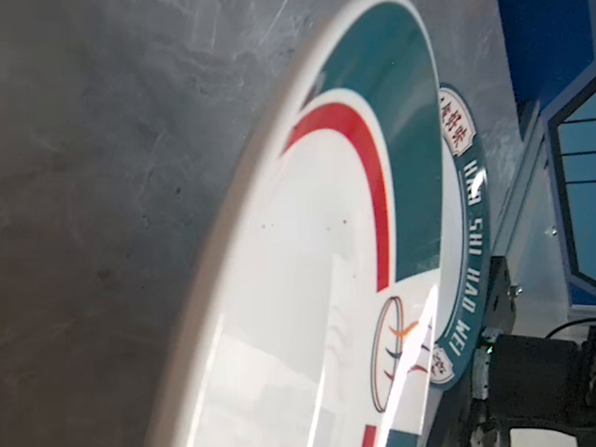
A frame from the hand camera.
The depth at the spot at (115, 128) is 19.8 centimetres.
The distance from the camera to the spot at (316, 439) is 18.4 centimetres.
The vector from the spot at (115, 128) to the spot at (316, 439) has a length of 11.3 centimetres.
The spot at (298, 28) lies at roughly 30.4 centimetres from the camera.
